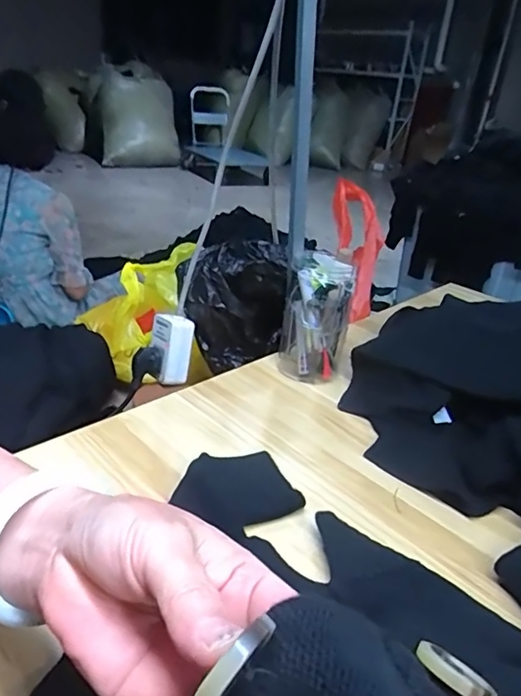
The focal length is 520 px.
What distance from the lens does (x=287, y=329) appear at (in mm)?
677

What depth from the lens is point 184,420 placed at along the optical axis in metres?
0.570

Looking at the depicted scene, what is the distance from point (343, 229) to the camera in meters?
0.953

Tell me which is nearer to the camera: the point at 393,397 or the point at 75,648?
the point at 75,648

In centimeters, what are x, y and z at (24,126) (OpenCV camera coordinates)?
(-64.2, -60.2, 140.3)

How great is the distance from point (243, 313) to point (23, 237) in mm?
995

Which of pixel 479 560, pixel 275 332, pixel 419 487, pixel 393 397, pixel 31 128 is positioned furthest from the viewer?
pixel 31 128

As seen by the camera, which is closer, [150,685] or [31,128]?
[150,685]

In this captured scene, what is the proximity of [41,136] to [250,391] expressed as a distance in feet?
3.791

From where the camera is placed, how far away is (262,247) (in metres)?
0.700

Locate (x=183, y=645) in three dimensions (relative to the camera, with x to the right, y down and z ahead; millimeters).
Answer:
(-22, 84, 146)

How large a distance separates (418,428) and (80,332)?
1.969 ft

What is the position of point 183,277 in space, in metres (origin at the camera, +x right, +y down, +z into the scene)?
(-0.107, -0.097, 0.717)

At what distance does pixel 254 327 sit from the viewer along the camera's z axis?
2.396 feet

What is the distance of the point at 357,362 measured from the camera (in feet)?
2.109

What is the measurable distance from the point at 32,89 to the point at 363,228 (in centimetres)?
105.1

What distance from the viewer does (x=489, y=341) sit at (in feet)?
1.915

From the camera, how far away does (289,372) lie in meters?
0.683

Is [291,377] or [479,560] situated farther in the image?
[291,377]

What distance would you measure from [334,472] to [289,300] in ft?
0.761

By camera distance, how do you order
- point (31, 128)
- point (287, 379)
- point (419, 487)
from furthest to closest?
1. point (31, 128)
2. point (287, 379)
3. point (419, 487)

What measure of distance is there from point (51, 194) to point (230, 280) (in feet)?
3.266

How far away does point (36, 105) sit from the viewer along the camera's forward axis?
140.1cm
